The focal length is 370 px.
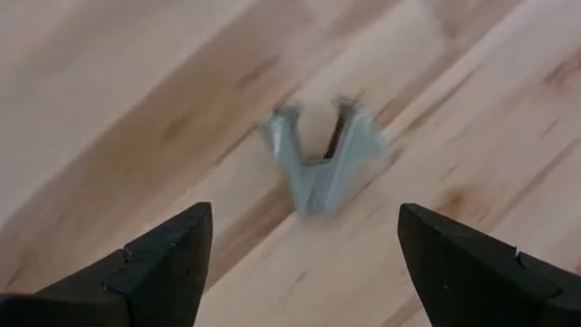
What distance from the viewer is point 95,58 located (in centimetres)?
15.0

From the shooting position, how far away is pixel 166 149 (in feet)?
0.541

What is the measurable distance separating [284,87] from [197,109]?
4.2 cm

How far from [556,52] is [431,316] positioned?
0.201 metres

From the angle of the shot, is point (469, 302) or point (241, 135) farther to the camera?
point (241, 135)

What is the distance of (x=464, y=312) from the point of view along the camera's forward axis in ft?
0.253

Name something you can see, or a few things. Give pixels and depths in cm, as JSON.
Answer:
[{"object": "stapler remover", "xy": [322, 162], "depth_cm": 17.4}]

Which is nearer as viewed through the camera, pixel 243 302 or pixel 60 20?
pixel 60 20

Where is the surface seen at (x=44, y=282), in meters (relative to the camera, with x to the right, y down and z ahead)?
(-0.112, 0.054, 0.160)

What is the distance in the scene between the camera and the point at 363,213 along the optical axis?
199mm

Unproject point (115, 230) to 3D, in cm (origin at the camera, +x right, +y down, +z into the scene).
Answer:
(-8.1, 3.1, 16.5)

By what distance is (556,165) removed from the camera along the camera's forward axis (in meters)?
0.231

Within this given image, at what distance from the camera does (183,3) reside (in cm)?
15.6

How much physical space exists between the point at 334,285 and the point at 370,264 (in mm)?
24

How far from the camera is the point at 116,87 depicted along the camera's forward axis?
15.5 cm

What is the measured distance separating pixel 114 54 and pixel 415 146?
0.155 meters

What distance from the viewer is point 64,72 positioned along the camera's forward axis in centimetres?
14.8

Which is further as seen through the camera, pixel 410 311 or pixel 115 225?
pixel 410 311
